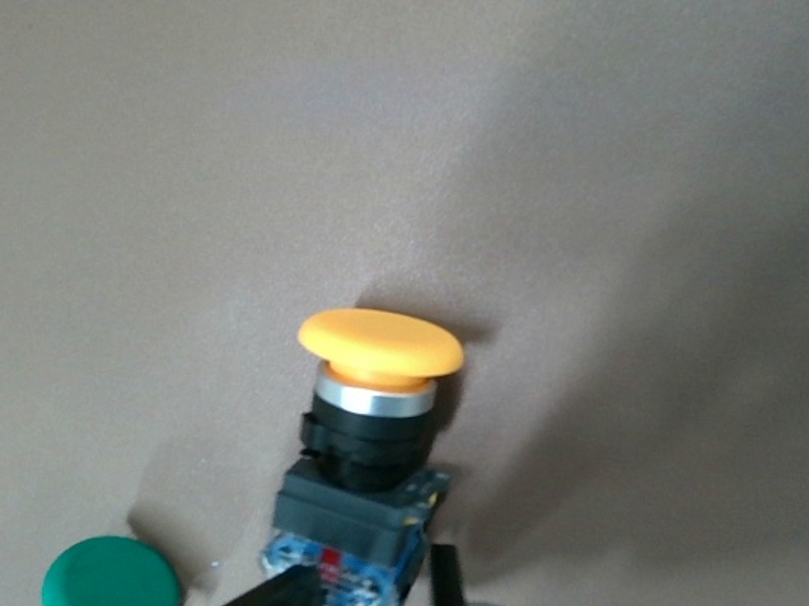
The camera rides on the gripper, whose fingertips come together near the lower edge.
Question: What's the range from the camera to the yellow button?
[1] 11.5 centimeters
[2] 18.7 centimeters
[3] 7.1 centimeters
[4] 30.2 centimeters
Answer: 1

